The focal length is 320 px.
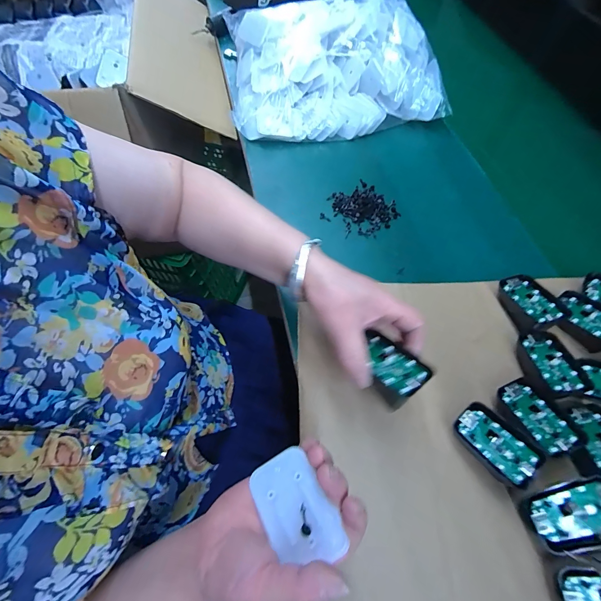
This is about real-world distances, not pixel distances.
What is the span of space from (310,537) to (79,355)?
0.190 m

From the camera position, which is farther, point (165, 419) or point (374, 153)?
point (374, 153)

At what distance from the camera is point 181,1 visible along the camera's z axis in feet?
2.487

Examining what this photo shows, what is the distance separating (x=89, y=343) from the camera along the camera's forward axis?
21.7 cm

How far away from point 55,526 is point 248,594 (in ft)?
0.403

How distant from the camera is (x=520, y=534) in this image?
0.903ft

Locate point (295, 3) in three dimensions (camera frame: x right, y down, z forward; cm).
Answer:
(-0.7, -48.8, 50.5)

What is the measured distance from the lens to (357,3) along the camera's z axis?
0.495 metres

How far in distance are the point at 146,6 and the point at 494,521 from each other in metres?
1.170

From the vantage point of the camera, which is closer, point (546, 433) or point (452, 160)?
point (546, 433)

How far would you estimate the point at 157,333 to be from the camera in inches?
10.57

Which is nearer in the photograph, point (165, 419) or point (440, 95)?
point (165, 419)

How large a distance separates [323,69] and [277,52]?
7.5cm

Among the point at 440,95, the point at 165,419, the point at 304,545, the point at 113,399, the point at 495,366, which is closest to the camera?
the point at 304,545

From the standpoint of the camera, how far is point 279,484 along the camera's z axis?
0.224m

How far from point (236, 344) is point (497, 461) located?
1.185ft

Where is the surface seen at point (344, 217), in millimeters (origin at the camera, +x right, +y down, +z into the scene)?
(63, -117, 439)

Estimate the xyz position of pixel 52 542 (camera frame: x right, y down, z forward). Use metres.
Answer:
(-0.147, 0.143, 0.202)

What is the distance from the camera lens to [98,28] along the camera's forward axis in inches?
26.30

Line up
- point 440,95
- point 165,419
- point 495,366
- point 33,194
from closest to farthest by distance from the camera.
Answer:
point 33,194
point 165,419
point 495,366
point 440,95

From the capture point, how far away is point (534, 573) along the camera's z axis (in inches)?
10.39

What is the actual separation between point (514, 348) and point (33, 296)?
429mm

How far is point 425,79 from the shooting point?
1.570 feet
